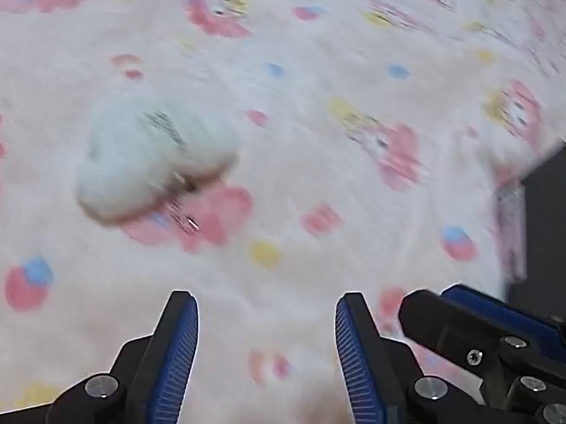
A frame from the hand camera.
(1) Checking: how far is the dark box at (545, 208) from my camera right now in cm?
Solution: 30.7 centimeters
(2) Let me know whether the white fluffy plush keychain at (152, 148) exceeds 3.9 centimeters in width. (yes/no)
Solution: Yes
